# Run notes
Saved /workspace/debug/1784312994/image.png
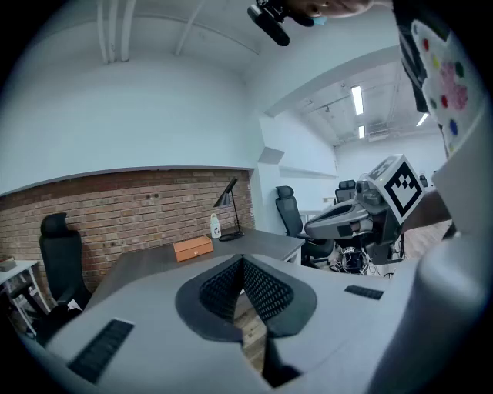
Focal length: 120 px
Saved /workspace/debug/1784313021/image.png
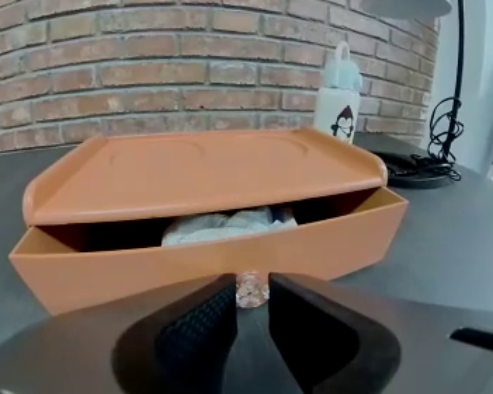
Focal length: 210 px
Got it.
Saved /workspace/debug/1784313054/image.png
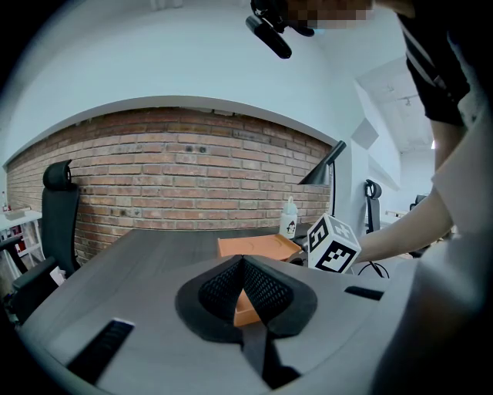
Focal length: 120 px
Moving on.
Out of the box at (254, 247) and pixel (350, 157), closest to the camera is the box at (254, 247).
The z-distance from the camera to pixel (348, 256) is 13.0 cm.
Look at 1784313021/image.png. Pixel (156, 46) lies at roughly 37.7 cm from the camera.
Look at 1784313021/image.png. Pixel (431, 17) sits 21.0 cm from the camera.
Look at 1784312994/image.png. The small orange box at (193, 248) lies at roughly 67.8 cm from the camera.
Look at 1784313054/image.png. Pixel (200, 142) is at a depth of 58.8 cm.
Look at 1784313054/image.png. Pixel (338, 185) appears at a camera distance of 87.3 cm.
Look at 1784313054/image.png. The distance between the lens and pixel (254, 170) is 70.0 cm.
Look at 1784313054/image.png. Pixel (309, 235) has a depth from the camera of 20.9 cm.
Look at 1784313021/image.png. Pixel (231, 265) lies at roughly 12.1 cm from the camera.
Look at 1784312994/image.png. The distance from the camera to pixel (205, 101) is 108.3 cm.
